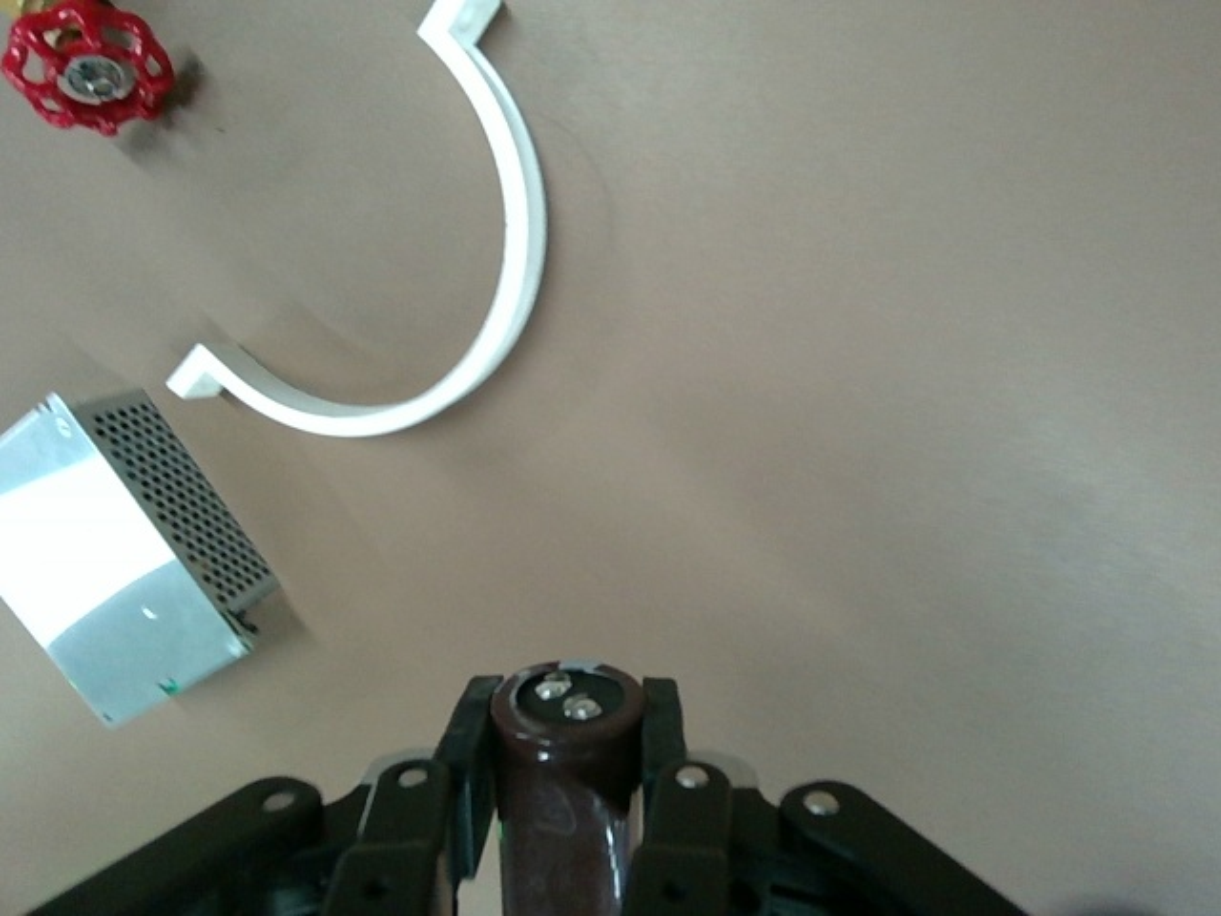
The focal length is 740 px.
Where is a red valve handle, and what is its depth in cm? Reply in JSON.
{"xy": [107, 75], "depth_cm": 26.3}
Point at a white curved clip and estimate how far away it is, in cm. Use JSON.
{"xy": [235, 376], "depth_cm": 29.4}
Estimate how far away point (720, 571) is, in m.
0.306
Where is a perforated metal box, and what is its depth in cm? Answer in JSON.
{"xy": [134, 577], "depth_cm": 31.4}
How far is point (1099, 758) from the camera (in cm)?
30.0
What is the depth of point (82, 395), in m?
0.338
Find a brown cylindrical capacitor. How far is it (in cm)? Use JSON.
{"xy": [565, 716], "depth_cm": 13.6}
